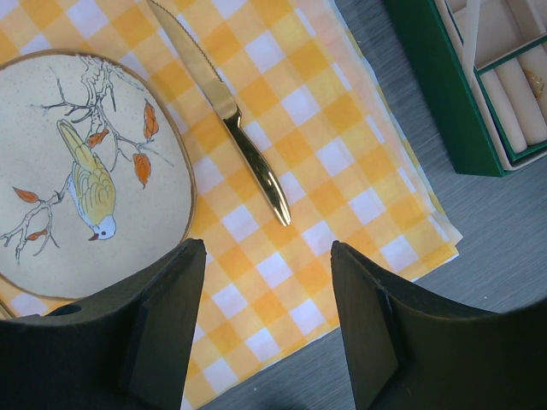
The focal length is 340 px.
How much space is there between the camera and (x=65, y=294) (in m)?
0.290

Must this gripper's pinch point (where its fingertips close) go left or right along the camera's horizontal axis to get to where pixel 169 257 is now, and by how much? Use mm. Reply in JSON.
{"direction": "left", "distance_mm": 33}

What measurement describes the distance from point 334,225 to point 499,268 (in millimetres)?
166

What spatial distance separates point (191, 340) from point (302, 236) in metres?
0.184

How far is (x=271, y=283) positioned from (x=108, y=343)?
9.73 inches

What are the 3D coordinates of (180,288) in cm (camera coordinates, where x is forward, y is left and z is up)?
(11.0, 3.1, -2.7)

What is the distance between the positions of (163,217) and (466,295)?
28.8 centimetres

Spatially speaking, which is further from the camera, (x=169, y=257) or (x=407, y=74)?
(x=407, y=74)

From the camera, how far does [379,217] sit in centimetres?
29.7

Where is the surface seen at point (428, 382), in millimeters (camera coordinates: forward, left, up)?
(63, -29, -33)

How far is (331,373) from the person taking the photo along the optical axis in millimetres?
324

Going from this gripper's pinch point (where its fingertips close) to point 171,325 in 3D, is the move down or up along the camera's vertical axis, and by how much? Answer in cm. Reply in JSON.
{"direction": "down", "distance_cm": 1.8}

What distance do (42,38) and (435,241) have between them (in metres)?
0.370

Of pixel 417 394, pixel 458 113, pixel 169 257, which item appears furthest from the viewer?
pixel 458 113

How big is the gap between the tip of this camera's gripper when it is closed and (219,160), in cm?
15.6

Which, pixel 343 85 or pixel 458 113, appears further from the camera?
pixel 343 85

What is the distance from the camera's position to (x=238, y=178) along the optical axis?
0.951 feet

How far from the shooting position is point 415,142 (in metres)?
0.294

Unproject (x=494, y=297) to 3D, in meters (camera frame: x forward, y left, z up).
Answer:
(0.317, -0.211, -0.087)

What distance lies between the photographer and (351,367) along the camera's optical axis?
0.114 metres

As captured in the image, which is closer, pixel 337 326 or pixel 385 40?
pixel 385 40

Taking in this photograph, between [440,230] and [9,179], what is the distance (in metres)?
0.371

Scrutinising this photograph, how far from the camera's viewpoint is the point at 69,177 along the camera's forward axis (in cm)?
27.9

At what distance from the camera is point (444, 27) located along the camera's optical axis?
8.94 inches

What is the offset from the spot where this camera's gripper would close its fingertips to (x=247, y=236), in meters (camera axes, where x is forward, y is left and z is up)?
(0.148, 0.020, -0.008)

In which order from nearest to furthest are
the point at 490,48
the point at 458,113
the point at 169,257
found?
the point at 169,257 → the point at 458,113 → the point at 490,48

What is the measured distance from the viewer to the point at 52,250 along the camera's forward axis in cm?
28.6
